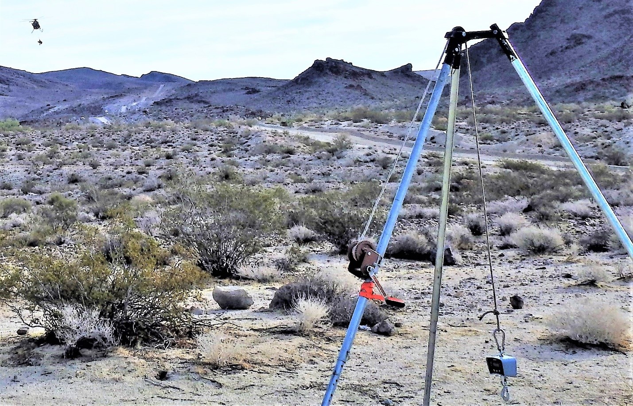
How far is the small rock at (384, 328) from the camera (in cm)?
759.0
